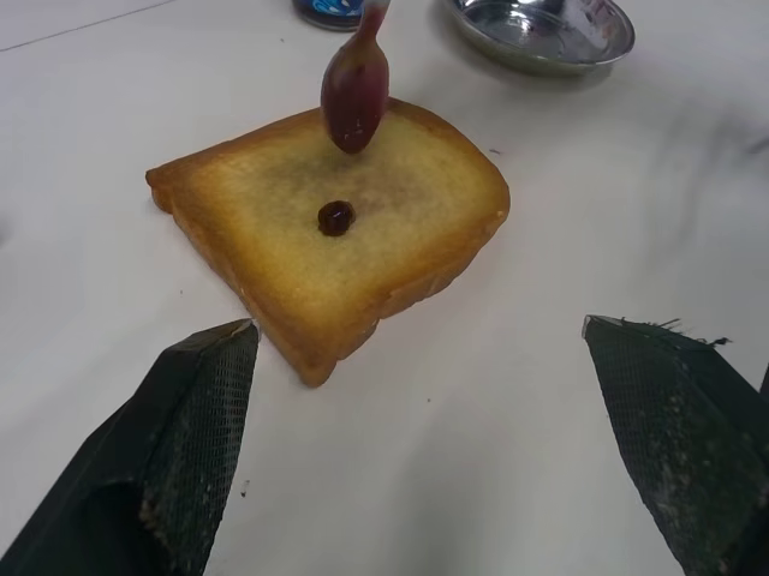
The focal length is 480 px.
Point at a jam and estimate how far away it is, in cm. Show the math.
Position in the image: (338, 215)
Edges: (319, 218), (355, 218)
Apparent size = 355 - 319 = 36 px
True size ≈ 1.5 cm
Distance from the camera = focal length · true size / apparent size = 480 · 1.5 / 36 = 20.0 cm
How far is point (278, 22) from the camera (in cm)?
30.8
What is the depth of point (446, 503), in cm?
15.6
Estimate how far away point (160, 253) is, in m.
0.194
